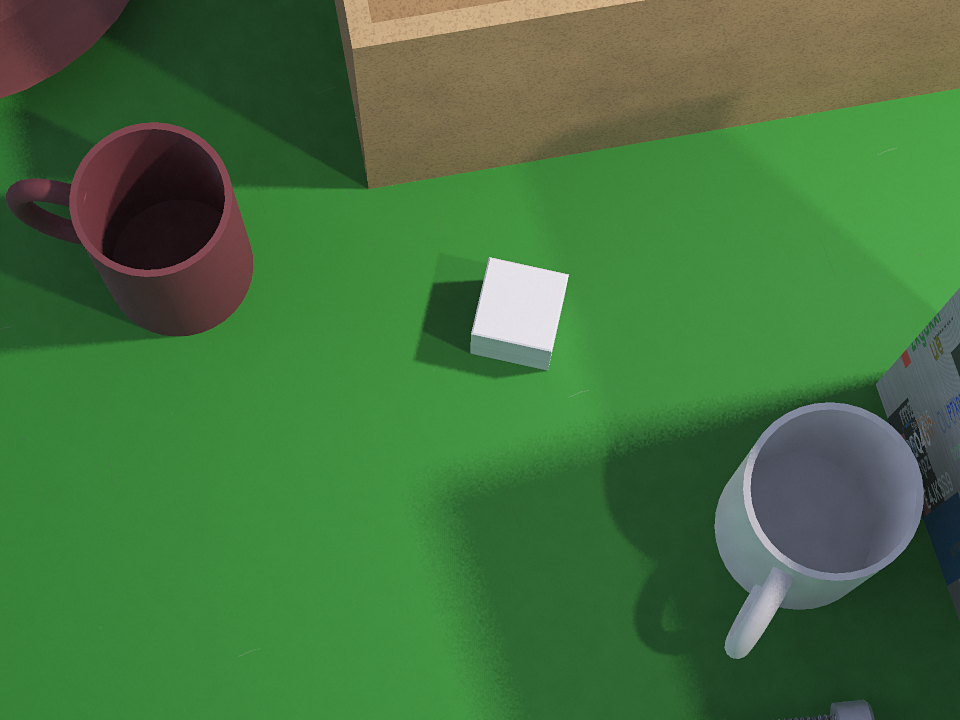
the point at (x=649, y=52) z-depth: 87 centimetres
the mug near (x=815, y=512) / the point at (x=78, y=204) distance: 35 centimetres
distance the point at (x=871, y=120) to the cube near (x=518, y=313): 20 centimetres
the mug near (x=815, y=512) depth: 93 centimetres
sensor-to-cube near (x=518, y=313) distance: 92 centimetres
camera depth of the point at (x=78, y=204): 87 centimetres
